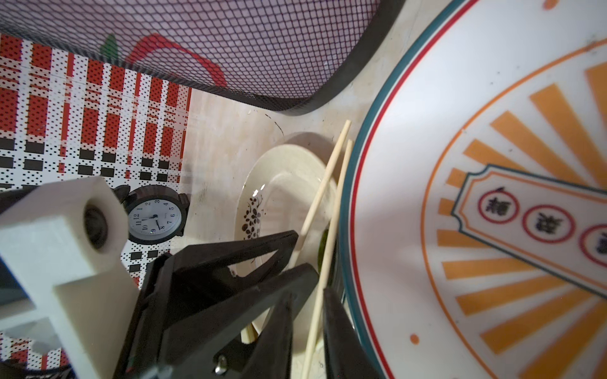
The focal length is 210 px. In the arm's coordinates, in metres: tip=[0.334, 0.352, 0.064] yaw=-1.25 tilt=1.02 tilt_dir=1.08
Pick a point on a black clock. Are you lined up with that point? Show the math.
Black clock: pixel (154, 218)
Where the gripper would land if lowered straight down: (349, 294)
Error right in the picture ≈ -0.424 m
Error up in the picture ≈ 0.055 m
Picture right, in the arm's axes = (cos(yaw), sin(yaw)) = (cos(-1.25), sin(-1.25)) = (0.315, -0.949)
Picture up, in the arm's axes = (-sin(yaw), cos(yaw)) = (0.949, 0.315)
Move = error right * picture right + error up * picture up = -0.424 * (0.315, -0.949) + 0.055 * (0.949, 0.315) = (-0.081, 0.420) m
New position = tip + move = (0.334, 0.352) + (-0.081, 0.420) = (0.253, 0.772) m
Length of the move = sqrt((-0.081)^2 + 0.420^2) = 0.428 m
Lined up (within 0.02 m)? 0.428 >= 0.02, so no
